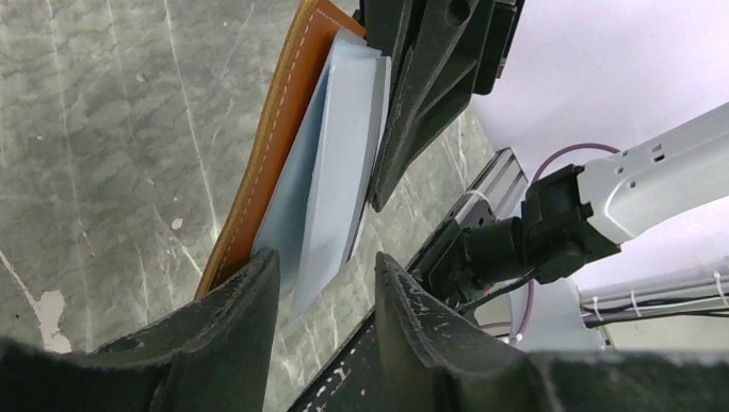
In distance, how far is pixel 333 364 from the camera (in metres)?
0.326

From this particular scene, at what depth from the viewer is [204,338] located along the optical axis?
7.8 cm

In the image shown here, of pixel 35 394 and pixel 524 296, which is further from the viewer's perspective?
pixel 524 296

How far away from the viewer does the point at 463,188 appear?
0.574m

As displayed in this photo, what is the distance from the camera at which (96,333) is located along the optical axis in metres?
0.216

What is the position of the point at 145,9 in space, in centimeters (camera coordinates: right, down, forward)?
(-14.5, -13.1, 29.7)

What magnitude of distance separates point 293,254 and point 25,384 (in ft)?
0.386

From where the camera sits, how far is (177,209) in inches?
10.64

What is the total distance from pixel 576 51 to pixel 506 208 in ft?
0.760

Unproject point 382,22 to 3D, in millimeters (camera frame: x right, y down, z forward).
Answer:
(6, -68, 172)

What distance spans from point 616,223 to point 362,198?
293 millimetres

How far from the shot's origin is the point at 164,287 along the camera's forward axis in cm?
24.9

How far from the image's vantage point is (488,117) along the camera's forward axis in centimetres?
73.7

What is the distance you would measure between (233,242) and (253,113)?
0.778 ft

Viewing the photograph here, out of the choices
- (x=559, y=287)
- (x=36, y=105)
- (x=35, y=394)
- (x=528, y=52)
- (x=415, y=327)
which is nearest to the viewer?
(x=35, y=394)

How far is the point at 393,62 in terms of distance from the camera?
0.174 metres

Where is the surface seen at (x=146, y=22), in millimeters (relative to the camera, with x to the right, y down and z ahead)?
(-143, -120, 295)

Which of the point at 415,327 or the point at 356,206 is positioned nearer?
the point at 415,327

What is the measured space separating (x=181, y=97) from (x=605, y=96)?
575mm

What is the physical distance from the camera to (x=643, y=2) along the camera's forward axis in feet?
1.889

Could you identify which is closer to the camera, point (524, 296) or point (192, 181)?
point (192, 181)

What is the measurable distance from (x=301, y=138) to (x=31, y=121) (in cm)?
18.2

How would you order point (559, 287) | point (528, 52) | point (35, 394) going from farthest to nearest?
1. point (559, 287)
2. point (528, 52)
3. point (35, 394)
